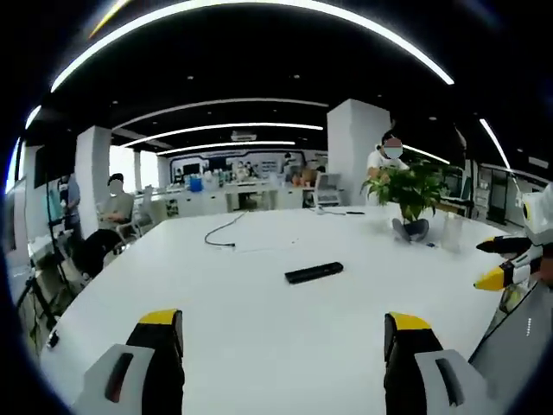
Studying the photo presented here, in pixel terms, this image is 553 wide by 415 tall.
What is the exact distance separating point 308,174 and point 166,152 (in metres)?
4.413

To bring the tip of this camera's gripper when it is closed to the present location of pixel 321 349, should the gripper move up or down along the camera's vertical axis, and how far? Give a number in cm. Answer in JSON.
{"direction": "down", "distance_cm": 13.6}

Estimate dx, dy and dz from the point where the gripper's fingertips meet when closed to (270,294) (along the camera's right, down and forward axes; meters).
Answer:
(-0.029, 0.099, 0.236)

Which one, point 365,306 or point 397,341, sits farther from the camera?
point 365,306

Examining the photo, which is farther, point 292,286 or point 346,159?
point 346,159

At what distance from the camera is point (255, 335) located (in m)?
0.248

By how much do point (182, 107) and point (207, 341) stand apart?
4159mm

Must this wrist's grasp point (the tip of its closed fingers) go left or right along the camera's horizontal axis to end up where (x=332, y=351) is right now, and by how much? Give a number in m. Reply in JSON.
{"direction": "right", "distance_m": 0.070}

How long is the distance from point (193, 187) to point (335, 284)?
3.378 meters

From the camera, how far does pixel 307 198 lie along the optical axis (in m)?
2.930

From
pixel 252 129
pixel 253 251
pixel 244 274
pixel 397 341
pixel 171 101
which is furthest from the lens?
pixel 252 129

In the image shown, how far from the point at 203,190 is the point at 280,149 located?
9.241ft

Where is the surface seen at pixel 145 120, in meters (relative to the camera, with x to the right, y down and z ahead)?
(-3.249, -2.361, 2.792)

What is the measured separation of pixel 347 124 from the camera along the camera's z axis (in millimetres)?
2875

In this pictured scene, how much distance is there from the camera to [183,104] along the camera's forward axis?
2693 mm

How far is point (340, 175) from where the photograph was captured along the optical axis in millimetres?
2971

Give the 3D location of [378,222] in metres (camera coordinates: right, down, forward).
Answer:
(0.471, 0.000, 0.852)

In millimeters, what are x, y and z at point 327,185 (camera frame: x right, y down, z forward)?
(674, -606, 2901)

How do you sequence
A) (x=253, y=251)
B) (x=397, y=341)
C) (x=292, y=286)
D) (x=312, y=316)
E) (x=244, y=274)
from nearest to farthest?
1. (x=397, y=341)
2. (x=312, y=316)
3. (x=292, y=286)
4. (x=244, y=274)
5. (x=253, y=251)

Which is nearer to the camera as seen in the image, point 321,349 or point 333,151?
point 321,349

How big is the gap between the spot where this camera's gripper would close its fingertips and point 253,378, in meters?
0.163

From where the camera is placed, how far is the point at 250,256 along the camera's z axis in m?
0.536

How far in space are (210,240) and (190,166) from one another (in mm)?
4750

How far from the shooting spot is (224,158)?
477.0cm

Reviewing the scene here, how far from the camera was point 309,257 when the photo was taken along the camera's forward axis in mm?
524

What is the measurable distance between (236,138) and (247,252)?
5016mm

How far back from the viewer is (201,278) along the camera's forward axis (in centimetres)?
40.7
